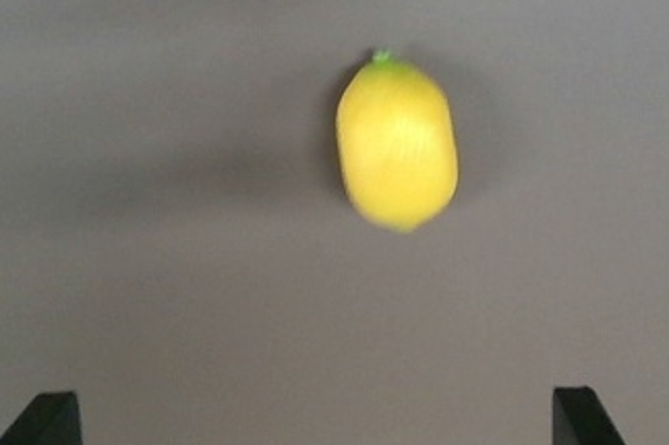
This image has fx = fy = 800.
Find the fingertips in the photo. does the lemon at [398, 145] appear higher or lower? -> higher
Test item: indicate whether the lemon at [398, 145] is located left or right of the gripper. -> right
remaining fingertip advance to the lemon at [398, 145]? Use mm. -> 237 millimeters
